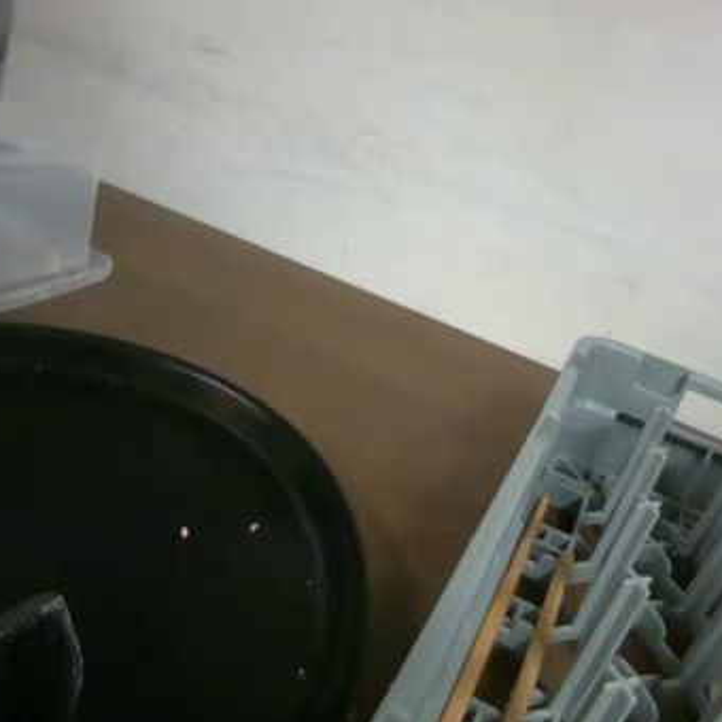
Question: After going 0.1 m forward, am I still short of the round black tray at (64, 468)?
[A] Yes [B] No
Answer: [A]

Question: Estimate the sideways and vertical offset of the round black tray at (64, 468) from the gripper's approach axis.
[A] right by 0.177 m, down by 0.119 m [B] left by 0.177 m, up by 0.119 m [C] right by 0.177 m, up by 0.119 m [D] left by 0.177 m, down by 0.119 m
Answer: [D]

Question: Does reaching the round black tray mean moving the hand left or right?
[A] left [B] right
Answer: [A]

